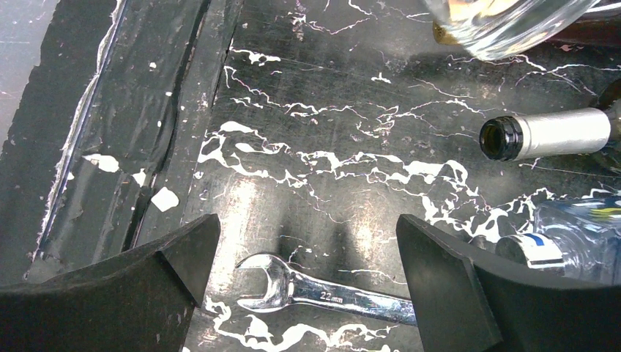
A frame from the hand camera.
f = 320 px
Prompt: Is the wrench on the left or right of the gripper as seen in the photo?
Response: left

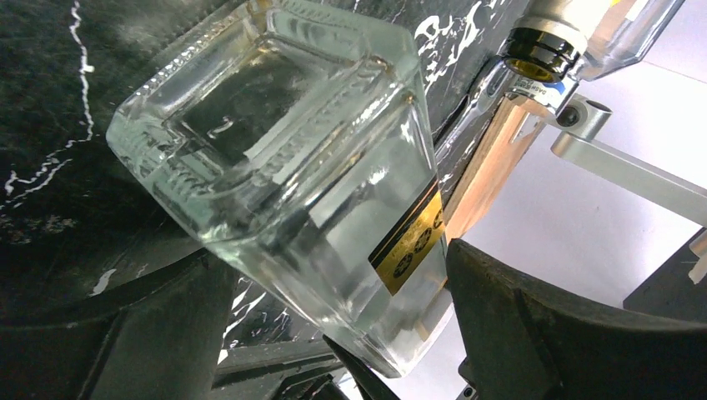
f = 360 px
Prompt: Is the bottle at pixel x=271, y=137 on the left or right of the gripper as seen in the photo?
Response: left

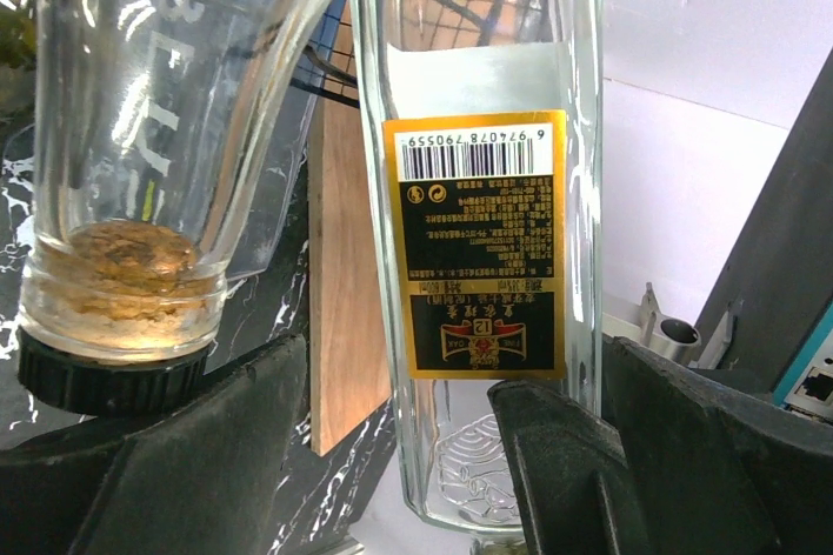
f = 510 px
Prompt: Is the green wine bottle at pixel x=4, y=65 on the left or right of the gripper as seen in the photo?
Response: left

